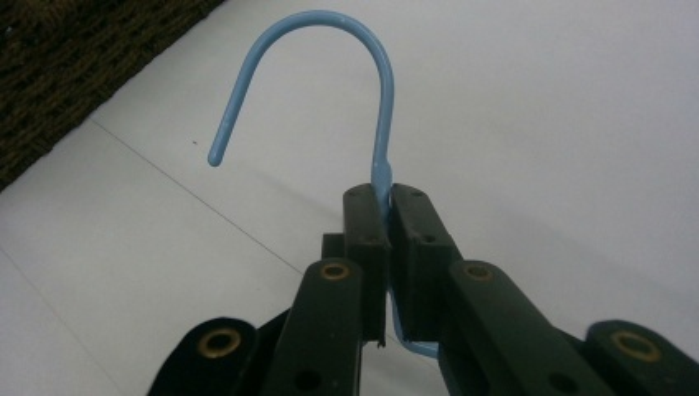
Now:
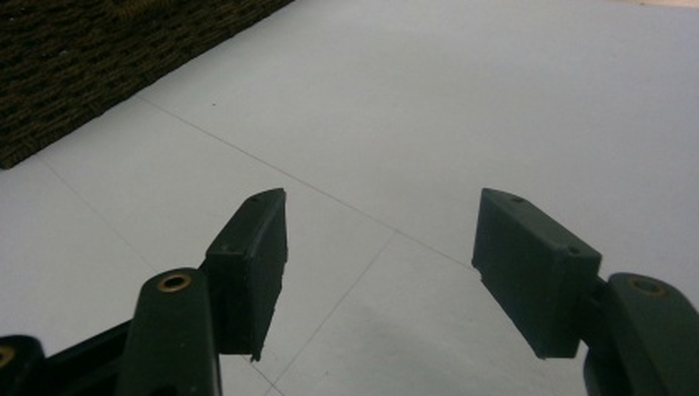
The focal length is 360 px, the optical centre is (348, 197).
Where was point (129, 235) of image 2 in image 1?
[114, 363]
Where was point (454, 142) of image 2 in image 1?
[519, 232]
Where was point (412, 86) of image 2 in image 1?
[457, 125]
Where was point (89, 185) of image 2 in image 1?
[52, 275]
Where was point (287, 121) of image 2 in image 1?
[295, 179]
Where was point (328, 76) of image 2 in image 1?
[342, 100]
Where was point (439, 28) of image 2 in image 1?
[485, 18]
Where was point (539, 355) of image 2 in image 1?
on the gripper
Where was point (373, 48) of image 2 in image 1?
[398, 51]
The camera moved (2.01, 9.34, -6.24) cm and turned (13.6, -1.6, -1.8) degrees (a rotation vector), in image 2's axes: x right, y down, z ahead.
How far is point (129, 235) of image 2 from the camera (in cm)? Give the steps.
Match in image 1: (114, 363)
Lens distortion: small
Without the rotation = (114, 363) rotated by (-13.6, 1.6, 1.8) degrees = (87, 468)
Disparity in y = 468 − 235 = 233 px
Pixels from centre = 468 − 197 = 271 px
Depth = (focal length × move down − pixels from centre × move ahead) ÷ disparity = (360 × 9.34 − 271 × (-6.24)) ÷ 233 = (3362.4 − (-1691.04)) ÷ 233 = 5053.44 ÷ 233 = 21.7 cm
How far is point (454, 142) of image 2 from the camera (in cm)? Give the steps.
Match in image 1: (519, 232)
Lens distortion: small
Without the rotation = (519, 232) rotated by (-13.6, 1.6, 1.8) degrees = (539, 329)
Disparity in y = 329 − 142 = 187 px
Pixels from centre = 329 − 197 = 132 px
Depth = (focal length × move down − pixels from centre × move ahead) ÷ disparity = (360 × 9.34 − 132 × (-6.24)) ÷ 187 = (3362.4 − (-823.68)) ÷ 187 = 4186.08 ÷ 187 = 22.4 cm
